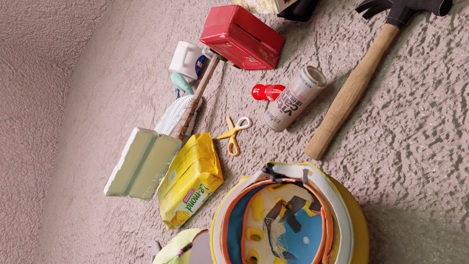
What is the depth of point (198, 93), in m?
0.89
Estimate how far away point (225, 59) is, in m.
0.83
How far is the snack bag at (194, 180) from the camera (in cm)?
86.4
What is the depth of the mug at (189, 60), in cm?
102.5
